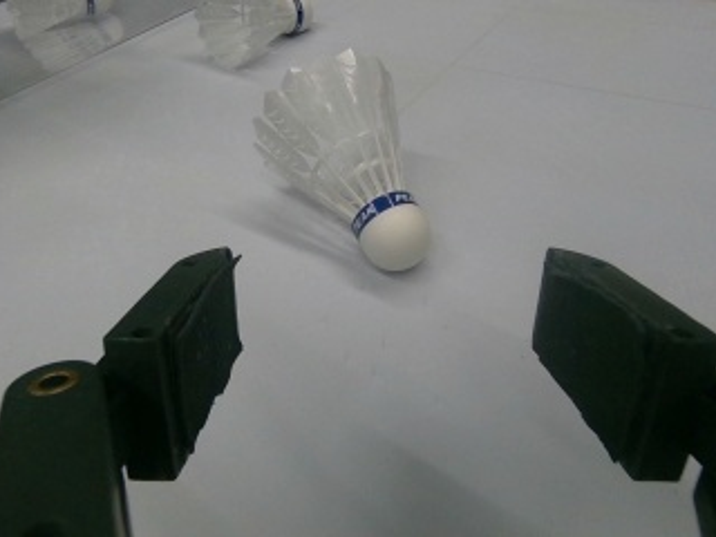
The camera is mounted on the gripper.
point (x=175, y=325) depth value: 7.3 centimetres.
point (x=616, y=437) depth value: 8.1 centimetres.
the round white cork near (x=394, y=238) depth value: 16.4 centimetres.
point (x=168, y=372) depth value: 7.2 centimetres.
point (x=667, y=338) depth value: 7.0 centimetres.
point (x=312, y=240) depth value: 19.6 centimetres.
